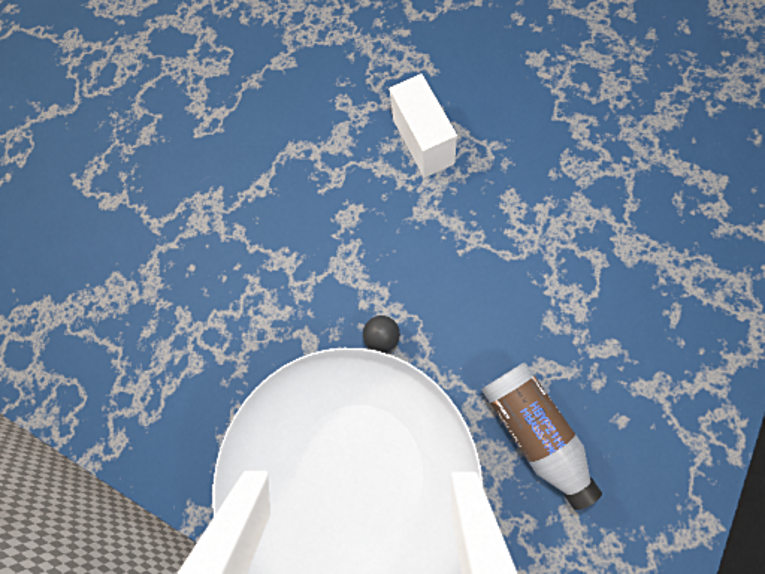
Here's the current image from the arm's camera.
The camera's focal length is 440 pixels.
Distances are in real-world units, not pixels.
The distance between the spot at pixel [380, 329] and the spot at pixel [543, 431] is 178 mm.
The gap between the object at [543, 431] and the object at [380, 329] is 96 mm.
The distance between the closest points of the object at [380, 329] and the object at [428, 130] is 179 mm.
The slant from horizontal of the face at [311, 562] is 38°.
